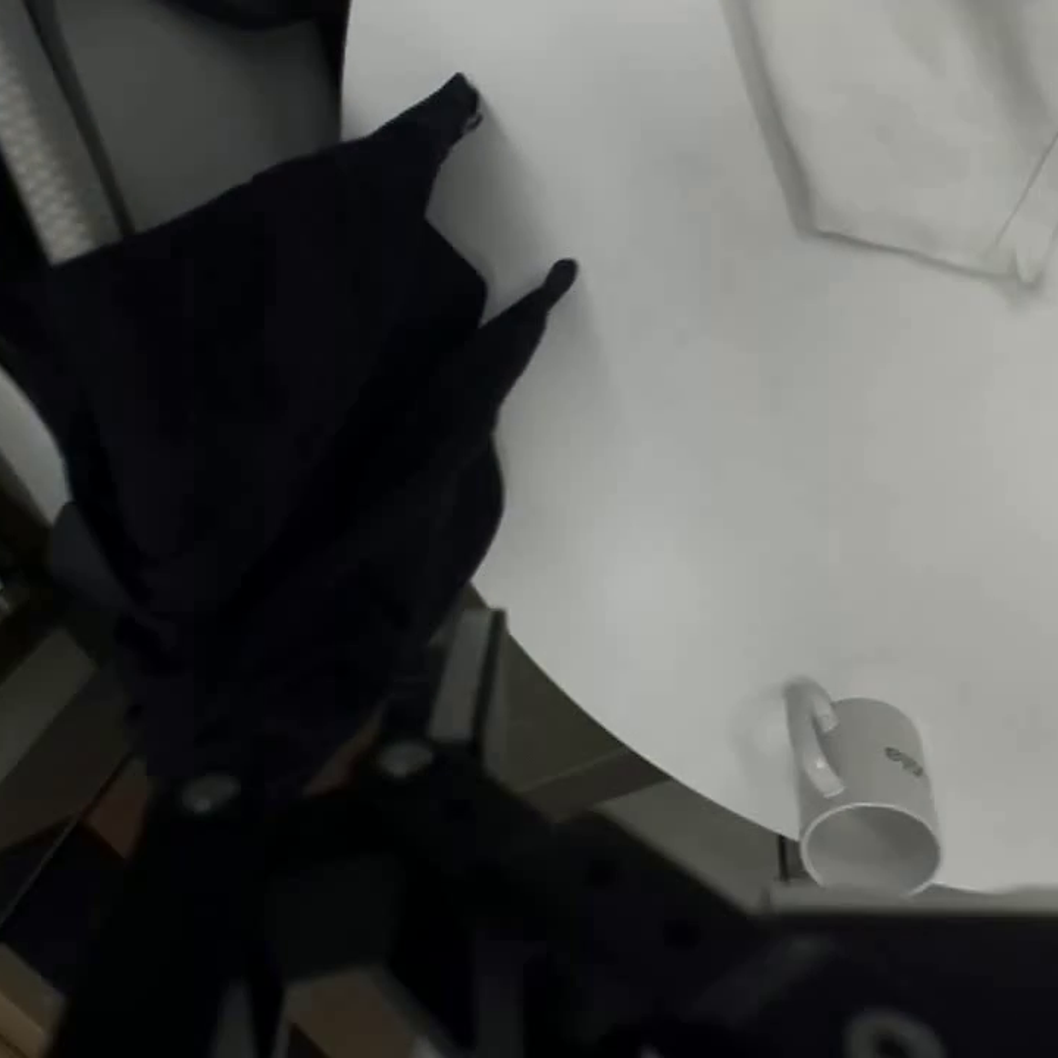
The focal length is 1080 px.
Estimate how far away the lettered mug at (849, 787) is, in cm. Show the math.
Physical size ≈ 7.6 cm
Opposite edges: (798, 792), (929, 780)
Size in the image = √((929 − 798)² + (792 − 780)²) = 132 px
Depth = focal length × physical size ÷ size in the image = 1080 × 7.6 ÷ 132 = 62.2 cm
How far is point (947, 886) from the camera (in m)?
0.75
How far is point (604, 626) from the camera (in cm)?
69.3
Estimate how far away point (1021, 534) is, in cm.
61.3
